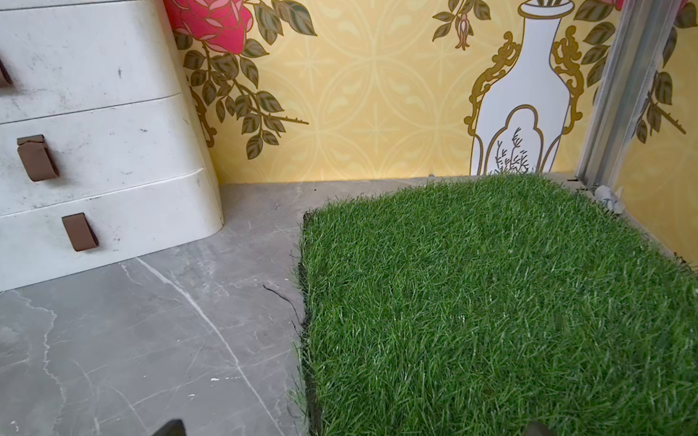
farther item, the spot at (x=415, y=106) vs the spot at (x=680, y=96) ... the spot at (x=415, y=106)
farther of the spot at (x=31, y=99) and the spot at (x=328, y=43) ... the spot at (x=328, y=43)
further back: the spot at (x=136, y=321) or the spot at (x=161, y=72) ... the spot at (x=161, y=72)
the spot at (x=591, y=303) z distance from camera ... 27.3 cm
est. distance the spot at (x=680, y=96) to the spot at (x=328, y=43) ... 41.0 cm
